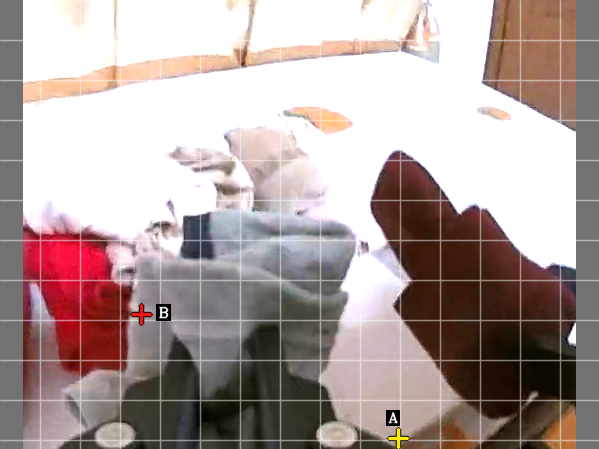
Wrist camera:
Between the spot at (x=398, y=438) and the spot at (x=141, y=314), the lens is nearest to the spot at (x=141, y=314).
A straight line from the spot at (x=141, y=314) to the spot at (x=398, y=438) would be 171 mm long.
